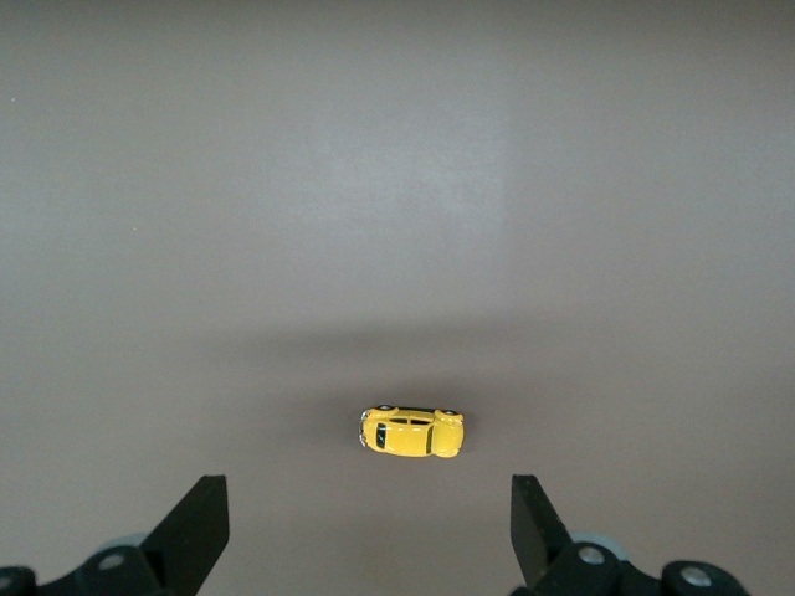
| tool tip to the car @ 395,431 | 12.8 inches |
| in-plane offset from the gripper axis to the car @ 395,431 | right: 0.2 inches, then down: 3.7 inches |
